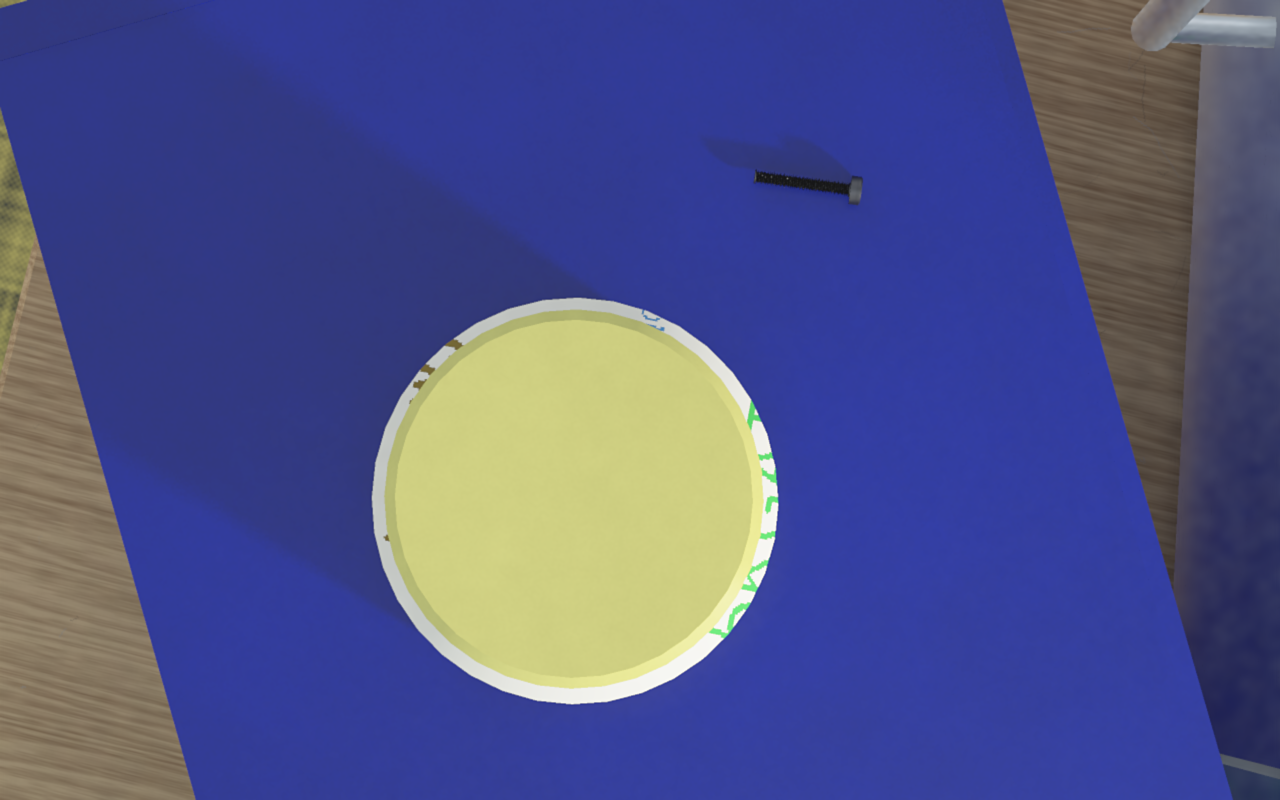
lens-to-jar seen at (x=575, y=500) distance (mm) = 1068
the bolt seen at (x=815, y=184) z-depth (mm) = 1169
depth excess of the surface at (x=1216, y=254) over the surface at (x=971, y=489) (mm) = 457
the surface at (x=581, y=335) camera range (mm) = 1069
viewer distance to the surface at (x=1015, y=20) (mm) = 1710
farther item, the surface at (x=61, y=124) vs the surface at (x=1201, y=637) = surface at (x=1201, y=637)
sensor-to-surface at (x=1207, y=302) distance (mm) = 1646
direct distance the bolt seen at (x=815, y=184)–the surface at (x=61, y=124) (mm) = 149
